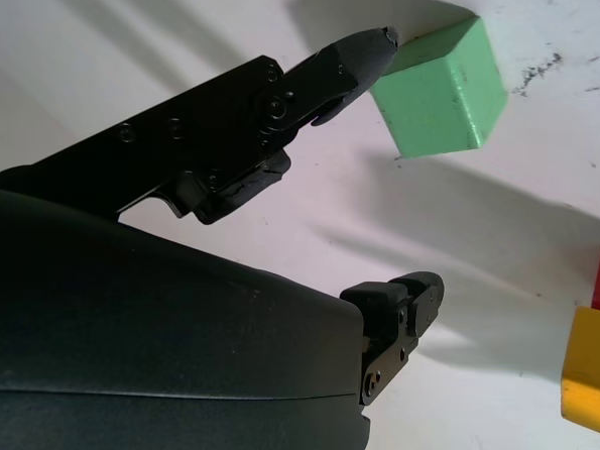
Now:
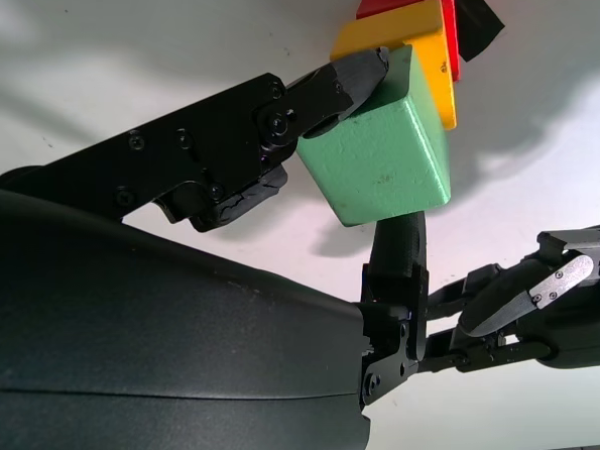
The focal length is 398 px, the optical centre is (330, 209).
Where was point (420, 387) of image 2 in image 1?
out of view
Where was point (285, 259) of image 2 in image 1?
[436, 362]
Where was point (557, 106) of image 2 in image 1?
out of view
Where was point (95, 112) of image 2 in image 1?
[309, 221]
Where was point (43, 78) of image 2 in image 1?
[278, 190]
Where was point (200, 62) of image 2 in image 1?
[413, 227]
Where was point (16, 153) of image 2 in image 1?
[238, 219]
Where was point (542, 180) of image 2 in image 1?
out of view
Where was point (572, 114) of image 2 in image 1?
out of view
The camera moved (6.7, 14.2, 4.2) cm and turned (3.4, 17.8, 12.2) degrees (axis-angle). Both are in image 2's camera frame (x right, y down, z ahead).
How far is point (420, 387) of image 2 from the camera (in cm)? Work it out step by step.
Same point in image 1: out of view, so can't triangulate
Depth ≈ 59.4 cm
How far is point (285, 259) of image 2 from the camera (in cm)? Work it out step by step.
Same point in image 1: (436, 362)
Lens distortion: small
Without the rotation = (436, 362) rotated by (-3.4, -17.8, -12.2) degrees = (343, 370)
Disparity in y = 370 - 259 = 111 px
Pixels from centre = 370 - 209 = 161 px
Depth = (focal length × move down - pixels from centre × move ahead) / disparity = (398 × 14.2 - 161 × 4.2) / 111 = (5651.6 - 676.2) / 111 = 4975.4 / 111 = 44.8 cm
